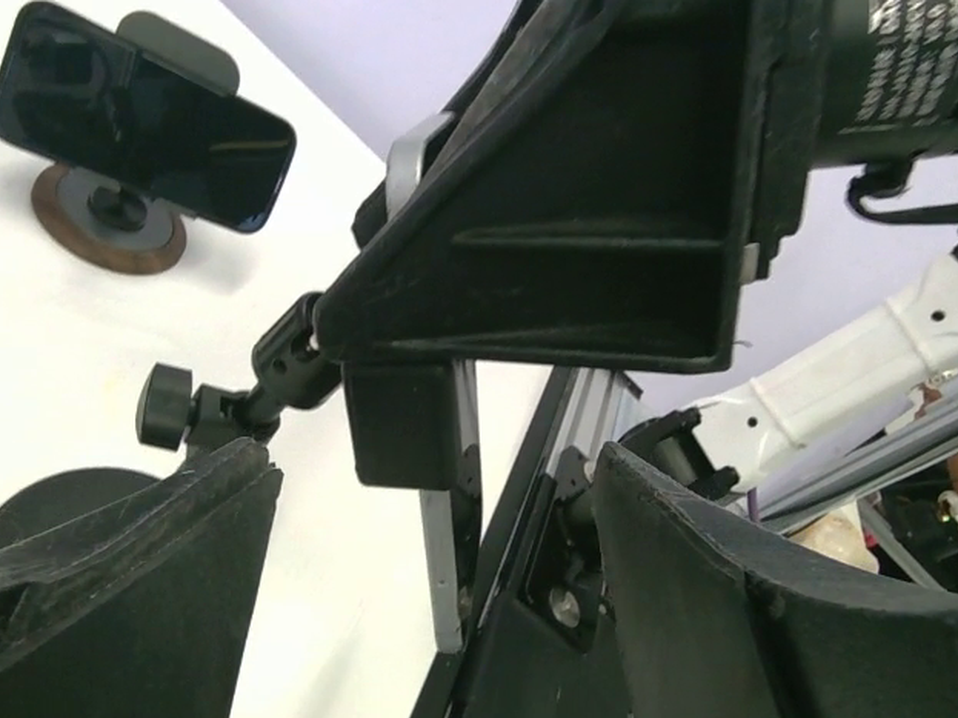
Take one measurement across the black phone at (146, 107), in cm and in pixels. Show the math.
Real span ≈ 7.0 cm
Edges: (118, 182), (164, 62)
Apparent span = √((164 - 118)² + (182 - 62)²) = 129 px
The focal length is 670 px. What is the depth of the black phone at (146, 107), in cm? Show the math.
Depth = focal length · real span / apparent span = 670 · 7.0 / 129 = 36.4 cm
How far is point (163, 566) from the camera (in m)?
0.094
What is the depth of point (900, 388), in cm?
40.3
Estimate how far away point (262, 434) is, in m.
0.216
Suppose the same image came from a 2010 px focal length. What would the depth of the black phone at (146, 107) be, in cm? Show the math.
Depth = focal length · real span / apparent span = 2010 · 7.0 / 129 = 109.1 cm
